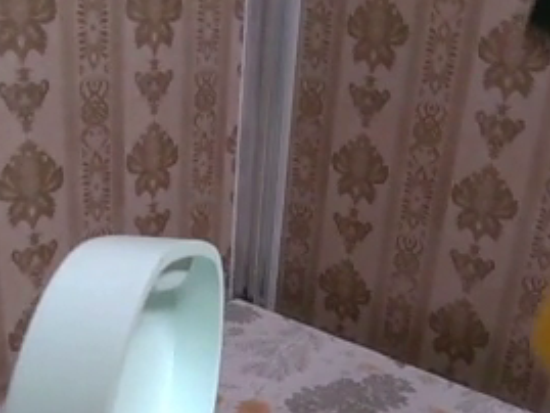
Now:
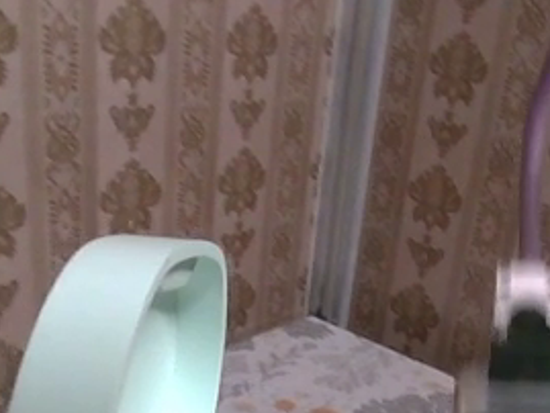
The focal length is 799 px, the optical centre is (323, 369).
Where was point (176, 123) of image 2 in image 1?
[75, 99]
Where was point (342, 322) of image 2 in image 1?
[269, 303]
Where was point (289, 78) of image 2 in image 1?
[197, 45]
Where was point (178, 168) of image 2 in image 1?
[81, 148]
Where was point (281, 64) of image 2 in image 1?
[187, 30]
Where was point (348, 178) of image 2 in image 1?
[268, 151]
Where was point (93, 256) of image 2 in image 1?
on the gripper
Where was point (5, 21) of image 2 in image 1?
out of view
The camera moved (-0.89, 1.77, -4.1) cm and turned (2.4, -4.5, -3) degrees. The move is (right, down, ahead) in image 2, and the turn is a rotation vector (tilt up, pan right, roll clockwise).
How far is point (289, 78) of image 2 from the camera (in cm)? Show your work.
Match in image 1: (197, 45)
Lens distortion: small
Corrected for the turn = (197, 45) rotated by (-2.4, 4.5, 3) degrees = (278, 82)
Parallax in x = 278 - 289 = -11 px
Pixels from centre = 278 - 323 = -45 px
Depth = (focal length * move right - pixels from centre * move ahead) / parallax = (799 * (-0.89) - (-45) * (-4.1)) / (-11) = (-711.11 - 184.5) / (-11) = -895.61 / (-11) = 81.4 cm
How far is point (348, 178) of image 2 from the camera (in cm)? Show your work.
Match in image 1: (268, 151)
Lens distortion: small
Corrected for the turn = (268, 151) rotated by (-2.4, 4.5, 3) degrees = (342, 186)
Parallax in y = 186 - 178 = 8 px, too small to triangulate
Depth ≈ 91.4 cm
